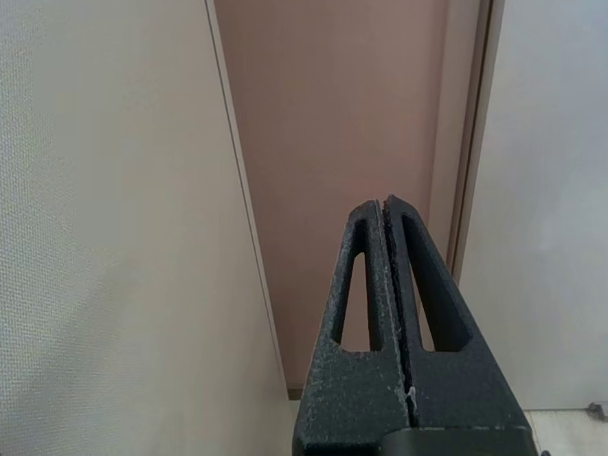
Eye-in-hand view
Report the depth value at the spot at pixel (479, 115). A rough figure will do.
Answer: The camera is 21 in from the spot at pixel (479, 115).
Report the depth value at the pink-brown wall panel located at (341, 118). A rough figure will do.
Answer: The camera is 23 in from the pink-brown wall panel located at (341, 118).
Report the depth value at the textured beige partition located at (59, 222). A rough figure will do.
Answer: The camera is 9 in from the textured beige partition located at (59, 222).
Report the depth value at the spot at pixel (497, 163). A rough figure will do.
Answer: The camera is 21 in from the spot at pixel (497, 163).
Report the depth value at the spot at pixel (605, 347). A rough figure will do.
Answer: The camera is 27 in from the spot at pixel (605, 347).
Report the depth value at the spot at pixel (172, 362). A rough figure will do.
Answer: The camera is 13 in from the spot at pixel (172, 362).
